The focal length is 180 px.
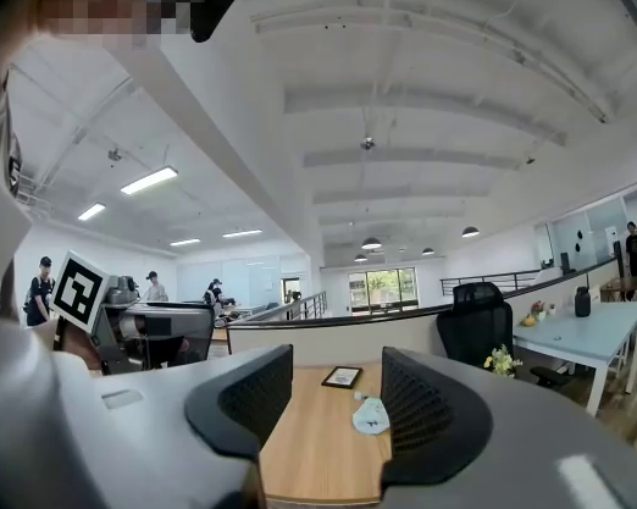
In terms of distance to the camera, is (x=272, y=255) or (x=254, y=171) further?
(x=272, y=255)

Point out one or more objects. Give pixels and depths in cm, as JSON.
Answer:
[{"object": "pouch", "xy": [371, 415], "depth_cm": 49.0}]

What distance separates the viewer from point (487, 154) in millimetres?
2983

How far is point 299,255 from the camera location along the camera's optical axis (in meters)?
5.945

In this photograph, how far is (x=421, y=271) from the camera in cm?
638.5

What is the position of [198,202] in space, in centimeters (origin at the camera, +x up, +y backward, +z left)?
(142.7, -451.3, 327.6)

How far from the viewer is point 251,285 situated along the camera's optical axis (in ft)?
18.654

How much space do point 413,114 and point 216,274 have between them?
21.497 feet

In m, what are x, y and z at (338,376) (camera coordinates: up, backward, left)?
(-0.624, -0.830, -0.094)

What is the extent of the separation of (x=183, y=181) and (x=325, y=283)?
5.493 meters

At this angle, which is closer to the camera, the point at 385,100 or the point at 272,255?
the point at 385,100

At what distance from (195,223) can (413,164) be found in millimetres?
6659

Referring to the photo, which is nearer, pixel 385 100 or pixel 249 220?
pixel 385 100

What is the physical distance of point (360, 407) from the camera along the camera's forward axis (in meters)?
0.554

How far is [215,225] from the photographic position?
19.228ft

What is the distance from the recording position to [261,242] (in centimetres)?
597.7

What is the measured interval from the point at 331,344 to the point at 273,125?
232.6cm

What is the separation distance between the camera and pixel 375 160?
3.434 meters
